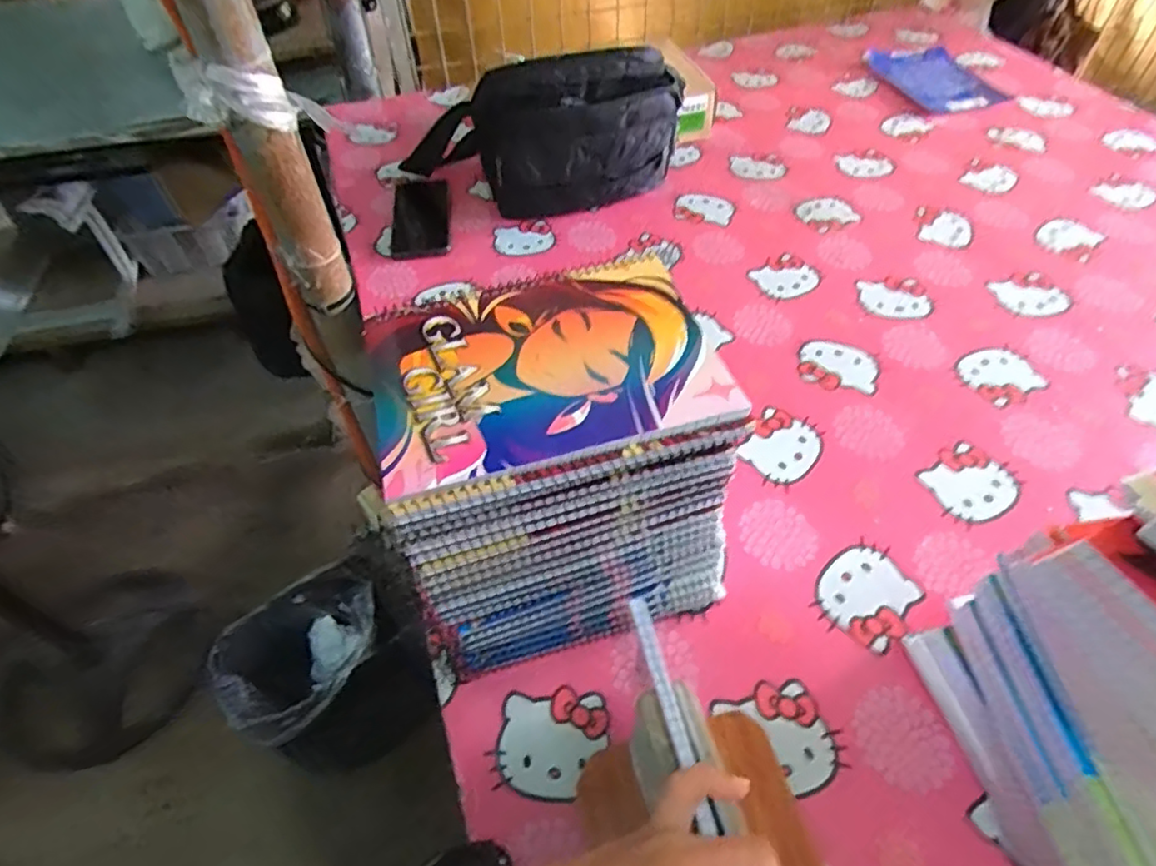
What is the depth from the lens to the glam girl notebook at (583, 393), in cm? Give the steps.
Edge pixels: (377, 459), (731, 375)
Real size across the line of sight ~ 21.5 cm
Size in the image = sqrt((731 - 377)**2 + (459 - 375)**2) = 364 px
Focal length ~ 630 px
Depth = focal length * real size / size in the image = 630 * 21.5 / 364 = 37.2 cm
